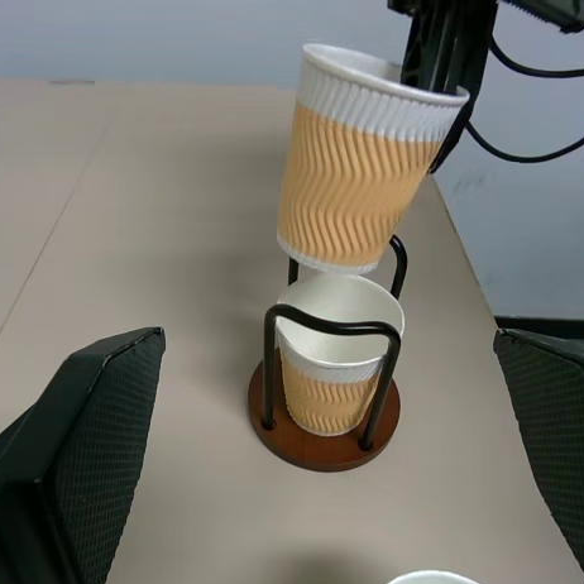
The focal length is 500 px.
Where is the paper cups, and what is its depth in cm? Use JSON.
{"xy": [359, 164], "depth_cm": 21.2}
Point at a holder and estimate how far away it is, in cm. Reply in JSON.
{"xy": [315, 454], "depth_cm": 31.4}
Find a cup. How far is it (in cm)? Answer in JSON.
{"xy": [333, 365], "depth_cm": 25.6}
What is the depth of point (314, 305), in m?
0.295
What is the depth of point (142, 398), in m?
0.091
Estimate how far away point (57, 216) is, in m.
0.486
